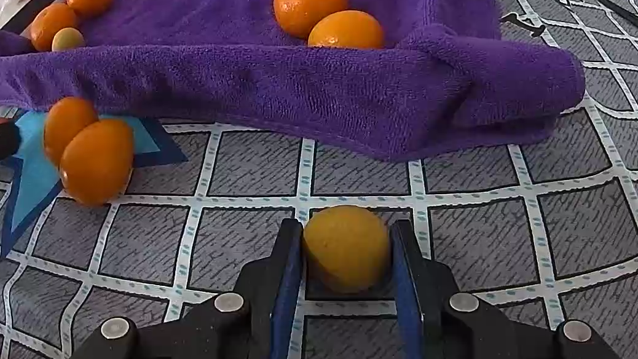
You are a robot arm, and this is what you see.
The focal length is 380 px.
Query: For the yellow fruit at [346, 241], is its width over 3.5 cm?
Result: no
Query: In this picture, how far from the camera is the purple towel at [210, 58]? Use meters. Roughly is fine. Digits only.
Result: 0.14
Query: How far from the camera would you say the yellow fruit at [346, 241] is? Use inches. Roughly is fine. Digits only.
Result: 4
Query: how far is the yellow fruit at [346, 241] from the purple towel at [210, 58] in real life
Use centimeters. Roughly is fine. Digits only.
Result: 9
